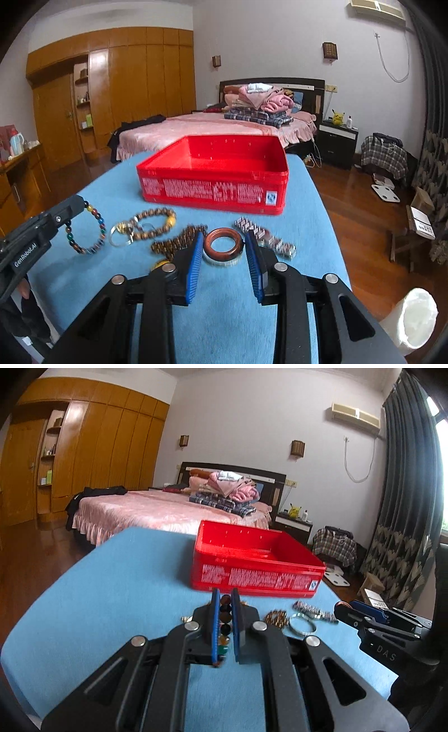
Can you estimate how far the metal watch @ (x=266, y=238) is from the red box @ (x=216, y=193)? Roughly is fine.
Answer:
0.09 meters
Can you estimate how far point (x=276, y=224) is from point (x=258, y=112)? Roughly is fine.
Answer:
1.30 meters
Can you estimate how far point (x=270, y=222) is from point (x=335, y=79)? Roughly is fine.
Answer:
2.36 meters
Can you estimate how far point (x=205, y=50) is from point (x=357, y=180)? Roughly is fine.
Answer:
3.55 meters
